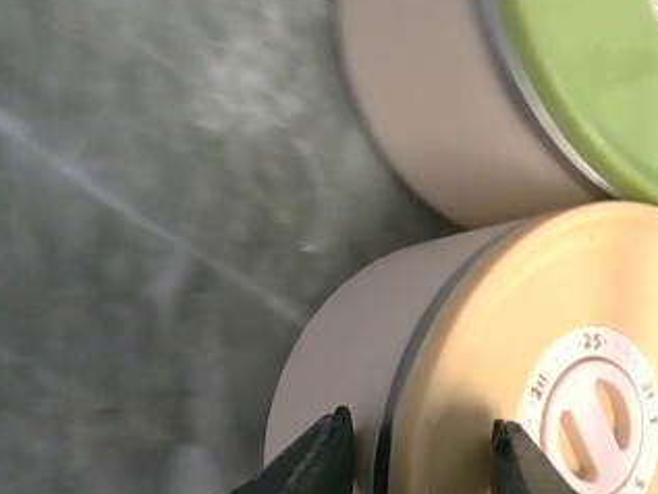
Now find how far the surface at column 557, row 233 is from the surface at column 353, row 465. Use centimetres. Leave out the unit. 5.9
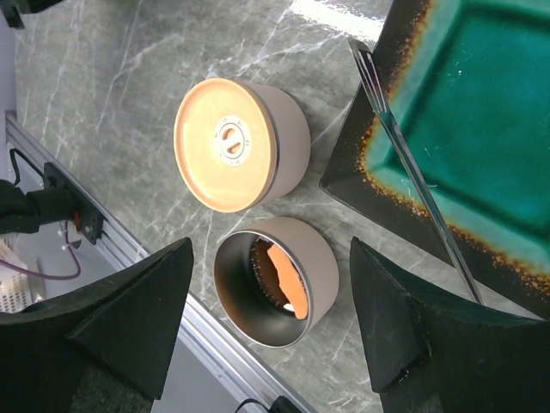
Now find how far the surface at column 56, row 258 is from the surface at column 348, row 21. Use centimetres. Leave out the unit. 78.3
